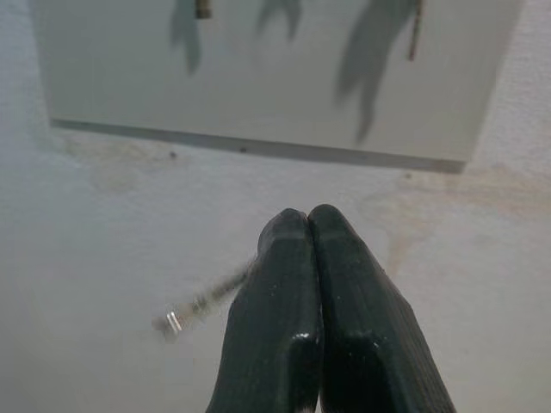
The spot at column 215, row 157: less than 500mm from camera? Write 1 for yes and 0 for no.

1

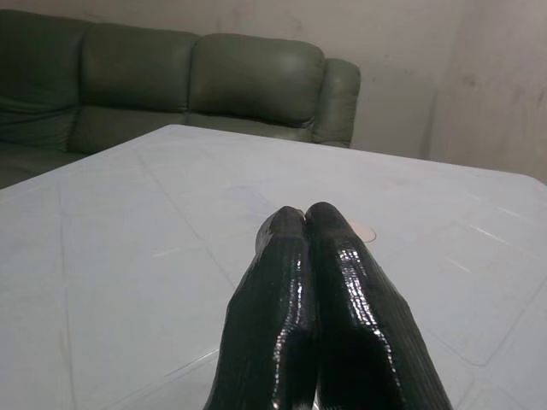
The spot at column 31, row 181: less than 200mm from camera? Write 1 for yes and 0 for no.

0

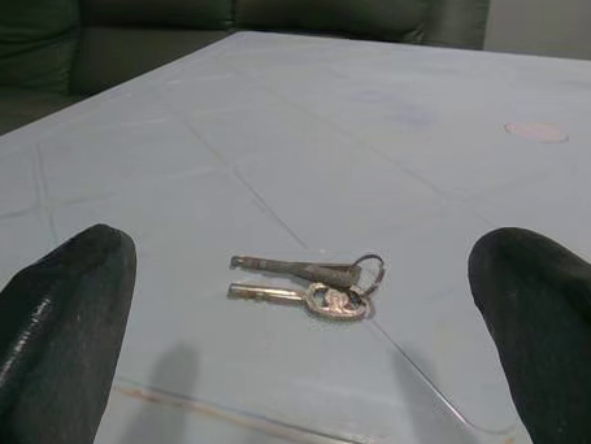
The spot at column 489, row 221: less than 700mm from camera? Write 1 for yes and 0 for no.

1

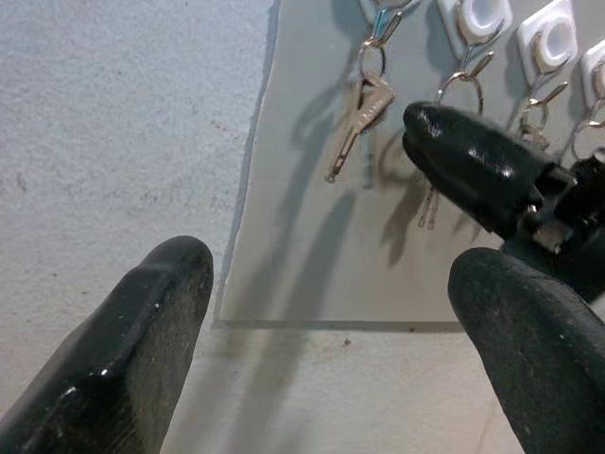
The spot at column 54, row 165: less than 400mm from camera? Write 1 for yes and 0 for no.

1

